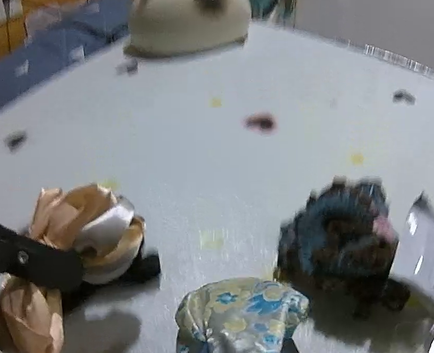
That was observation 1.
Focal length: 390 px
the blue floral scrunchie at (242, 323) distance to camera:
0.131 metres
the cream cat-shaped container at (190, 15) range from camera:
0.484 metres
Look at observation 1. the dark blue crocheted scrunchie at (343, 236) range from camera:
0.222 metres
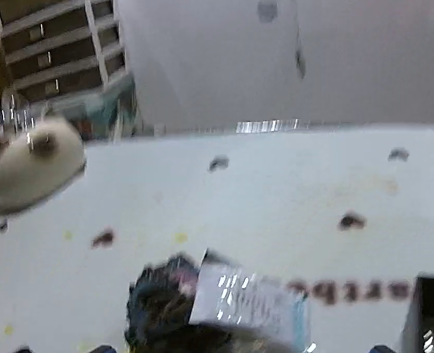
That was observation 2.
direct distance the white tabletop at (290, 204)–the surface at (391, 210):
0.118 metres
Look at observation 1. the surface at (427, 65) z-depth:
1.004 metres
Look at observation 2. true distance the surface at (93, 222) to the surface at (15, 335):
0.189 metres
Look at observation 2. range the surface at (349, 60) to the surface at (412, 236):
0.870 metres
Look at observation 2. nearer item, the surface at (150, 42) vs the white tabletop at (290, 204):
the white tabletop at (290, 204)
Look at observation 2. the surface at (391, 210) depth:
0.405 metres
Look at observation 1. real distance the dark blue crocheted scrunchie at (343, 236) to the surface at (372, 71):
0.354 metres
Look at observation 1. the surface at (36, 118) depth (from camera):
0.426 metres
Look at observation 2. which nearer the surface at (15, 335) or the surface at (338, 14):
the surface at (15, 335)
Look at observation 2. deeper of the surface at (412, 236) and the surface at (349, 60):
the surface at (349, 60)
